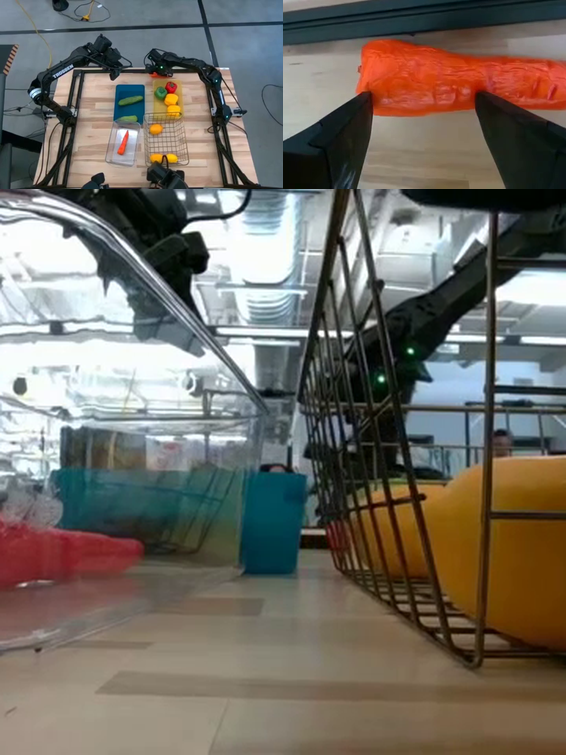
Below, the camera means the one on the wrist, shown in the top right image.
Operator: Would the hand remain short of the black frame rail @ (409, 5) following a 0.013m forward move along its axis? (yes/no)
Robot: Yes.
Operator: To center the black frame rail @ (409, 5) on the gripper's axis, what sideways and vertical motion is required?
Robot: Left: 0.007m, then up: 0.042m.
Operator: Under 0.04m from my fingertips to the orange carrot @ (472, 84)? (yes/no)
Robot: Yes.
